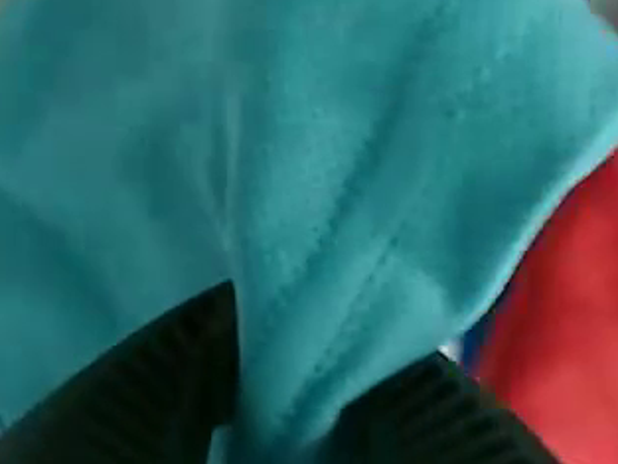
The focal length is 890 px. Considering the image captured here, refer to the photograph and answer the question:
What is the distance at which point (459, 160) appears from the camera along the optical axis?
0.114m

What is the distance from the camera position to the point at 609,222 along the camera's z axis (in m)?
0.214

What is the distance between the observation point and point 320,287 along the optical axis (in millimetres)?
116

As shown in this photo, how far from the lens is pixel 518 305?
215mm

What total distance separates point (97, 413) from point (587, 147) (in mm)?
66

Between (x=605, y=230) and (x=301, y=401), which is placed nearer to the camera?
(x=301, y=401)

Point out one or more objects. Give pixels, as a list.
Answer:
- teal shirt (267, 149)

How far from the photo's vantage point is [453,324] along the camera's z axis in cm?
11.4

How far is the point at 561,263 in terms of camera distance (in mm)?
212

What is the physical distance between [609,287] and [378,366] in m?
0.116

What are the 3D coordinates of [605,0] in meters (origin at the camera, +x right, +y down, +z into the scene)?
(0.080, -0.063, 0.241)

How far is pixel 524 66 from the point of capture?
112 mm

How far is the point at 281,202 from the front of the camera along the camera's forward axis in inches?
4.67

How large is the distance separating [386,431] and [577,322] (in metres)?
0.117

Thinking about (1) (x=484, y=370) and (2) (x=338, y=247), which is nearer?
(2) (x=338, y=247)

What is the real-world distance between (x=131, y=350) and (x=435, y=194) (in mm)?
44

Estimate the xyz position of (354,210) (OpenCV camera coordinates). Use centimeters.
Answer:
(0.6, -0.3, 11.7)
